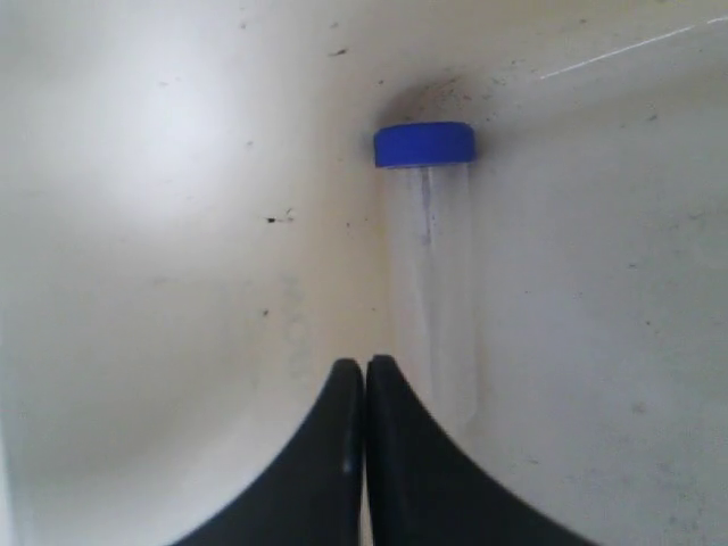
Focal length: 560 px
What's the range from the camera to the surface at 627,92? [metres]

The camera is separated from the surface at 627,92 by 0.160 metres.

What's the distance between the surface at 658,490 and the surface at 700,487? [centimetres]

The vector from the surface at 658,490 to the surface at 700,487 has a length of 1.2 centimetres.

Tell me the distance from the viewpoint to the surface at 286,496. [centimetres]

From where the picture was taken, the surface at 286,496 is about 6.9 centimetres away.

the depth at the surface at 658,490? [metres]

The range from the camera to the surface at 658,490 is 0.164 metres.

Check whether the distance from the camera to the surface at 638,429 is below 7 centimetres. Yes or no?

no

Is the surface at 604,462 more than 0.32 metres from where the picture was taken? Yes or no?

no

